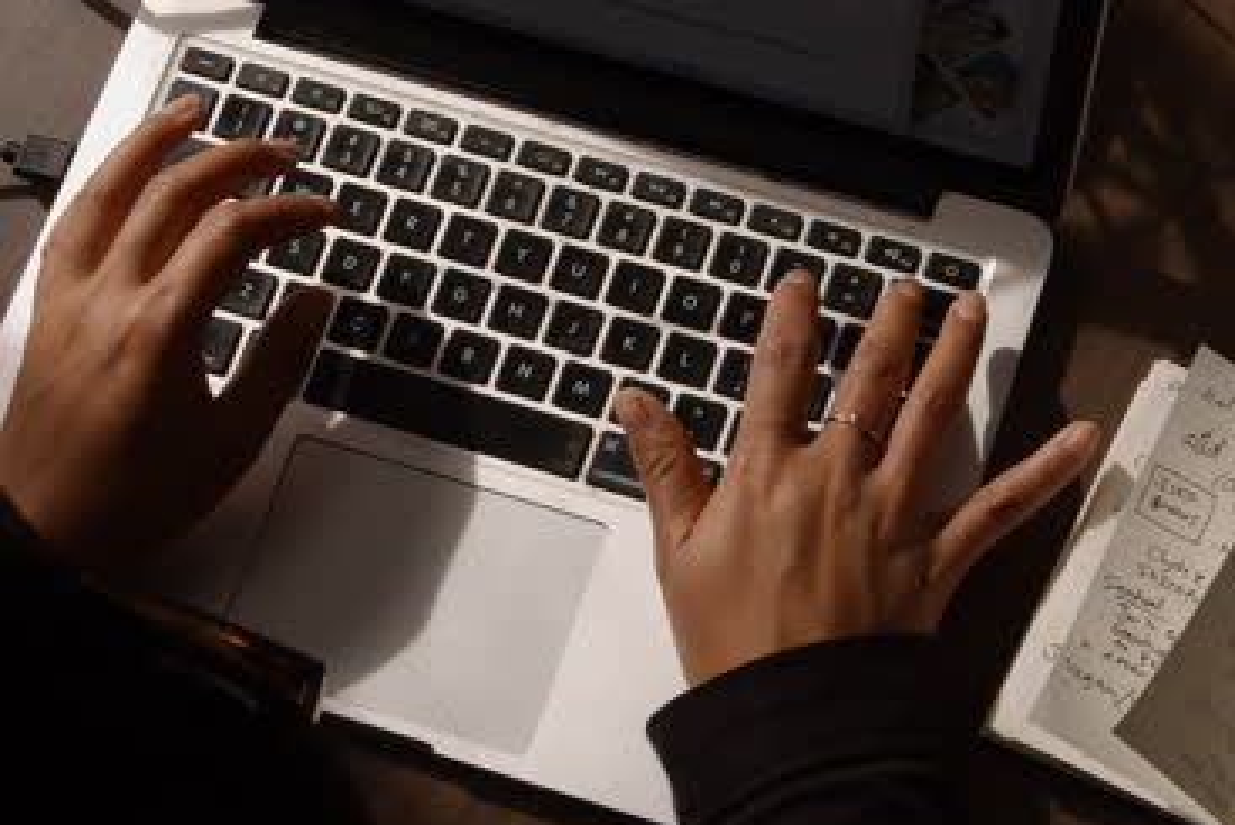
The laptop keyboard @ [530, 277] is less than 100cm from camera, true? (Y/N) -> Y
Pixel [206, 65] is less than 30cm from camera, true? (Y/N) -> N
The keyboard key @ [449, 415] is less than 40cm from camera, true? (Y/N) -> N
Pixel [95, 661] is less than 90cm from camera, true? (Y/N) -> Y
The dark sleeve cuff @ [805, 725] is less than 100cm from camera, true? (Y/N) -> Y
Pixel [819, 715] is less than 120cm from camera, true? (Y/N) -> Y
